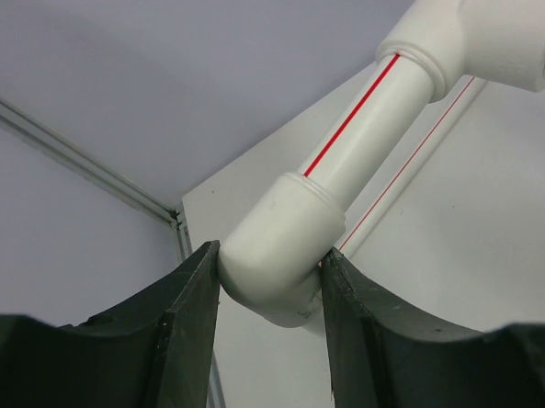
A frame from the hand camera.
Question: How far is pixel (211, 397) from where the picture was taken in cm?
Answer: Depth: 55.3 centimeters.

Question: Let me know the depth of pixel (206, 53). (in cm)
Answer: Its depth is about 61.3 centimeters.

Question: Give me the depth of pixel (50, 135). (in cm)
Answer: Maybe 61.1 centimeters.

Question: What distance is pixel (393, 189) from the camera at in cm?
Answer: Depth: 55.9 centimeters.

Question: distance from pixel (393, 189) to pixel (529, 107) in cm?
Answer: Close to 21.8 centimeters.

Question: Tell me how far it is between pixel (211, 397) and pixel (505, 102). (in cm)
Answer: About 63.4 centimeters apart.

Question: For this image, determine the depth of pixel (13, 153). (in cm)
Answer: The camera is 55.4 centimeters from pixel (13, 153).

